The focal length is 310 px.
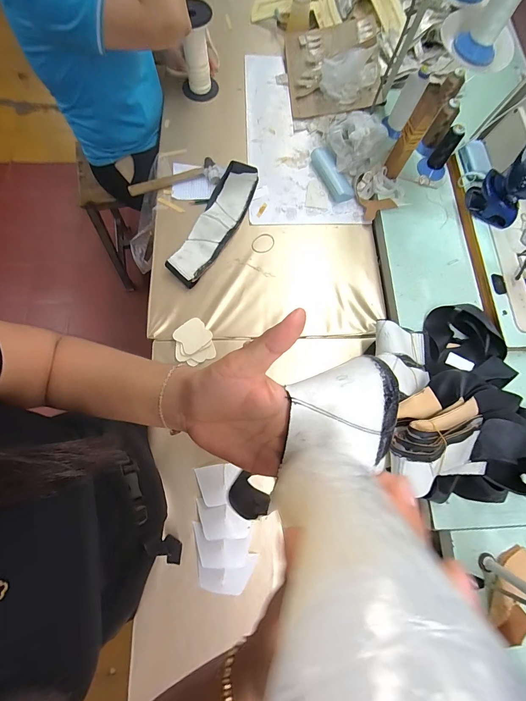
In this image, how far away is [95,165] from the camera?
34.52 inches

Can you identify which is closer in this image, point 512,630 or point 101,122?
point 512,630

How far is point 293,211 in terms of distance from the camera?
0.769 meters

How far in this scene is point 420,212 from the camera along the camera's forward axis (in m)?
0.753

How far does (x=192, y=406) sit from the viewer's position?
0.228 metres

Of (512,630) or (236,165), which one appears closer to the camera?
(512,630)

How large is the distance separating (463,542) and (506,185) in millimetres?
741

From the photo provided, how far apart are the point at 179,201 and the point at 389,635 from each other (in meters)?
1.010

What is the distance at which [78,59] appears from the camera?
0.612 meters

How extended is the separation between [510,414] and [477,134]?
0.687 m

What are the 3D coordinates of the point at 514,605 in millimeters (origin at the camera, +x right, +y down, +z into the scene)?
(414, 421, 518)

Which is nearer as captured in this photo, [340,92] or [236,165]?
[236,165]

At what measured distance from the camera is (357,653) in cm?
58.9

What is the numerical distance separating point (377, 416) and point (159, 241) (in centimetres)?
70.2

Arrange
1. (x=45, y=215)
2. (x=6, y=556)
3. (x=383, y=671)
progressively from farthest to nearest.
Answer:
(x=45, y=215) > (x=383, y=671) > (x=6, y=556)

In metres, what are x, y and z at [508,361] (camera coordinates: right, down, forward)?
(0.513, 0.023, 0.657)

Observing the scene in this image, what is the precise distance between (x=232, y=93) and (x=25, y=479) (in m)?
1.020

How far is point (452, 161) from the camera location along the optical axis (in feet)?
2.560

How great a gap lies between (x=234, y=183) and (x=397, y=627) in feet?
3.208

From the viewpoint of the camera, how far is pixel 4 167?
1.575 meters

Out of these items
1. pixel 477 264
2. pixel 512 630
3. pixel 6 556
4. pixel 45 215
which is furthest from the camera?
pixel 45 215

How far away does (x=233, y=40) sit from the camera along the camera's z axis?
3.025 feet

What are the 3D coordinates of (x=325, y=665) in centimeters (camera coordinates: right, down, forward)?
(11.7, 59.3, 59.1)
